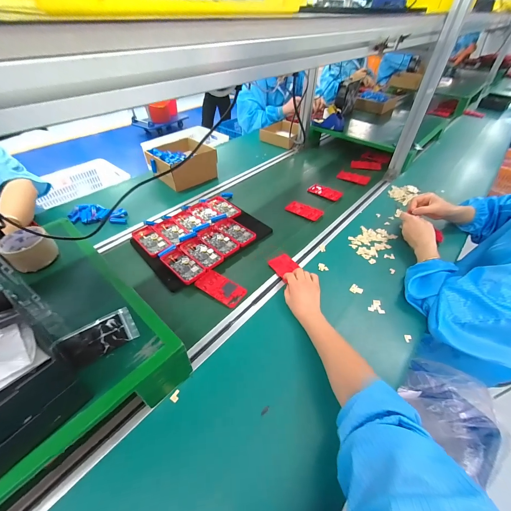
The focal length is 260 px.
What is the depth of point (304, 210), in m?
0.869
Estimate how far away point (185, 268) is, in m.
0.663
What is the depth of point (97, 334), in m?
0.411
